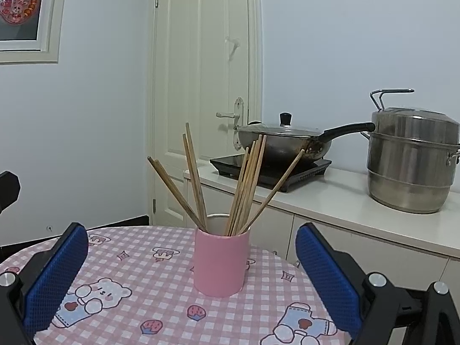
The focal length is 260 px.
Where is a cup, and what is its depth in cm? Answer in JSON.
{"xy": [219, 258], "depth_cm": 33.8}
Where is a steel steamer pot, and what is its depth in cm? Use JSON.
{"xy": [414, 147], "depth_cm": 42.3}
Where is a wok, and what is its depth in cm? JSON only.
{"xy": [285, 139], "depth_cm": 68.8}
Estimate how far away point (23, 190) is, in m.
1.41
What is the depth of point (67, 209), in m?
1.61
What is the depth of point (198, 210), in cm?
37.7
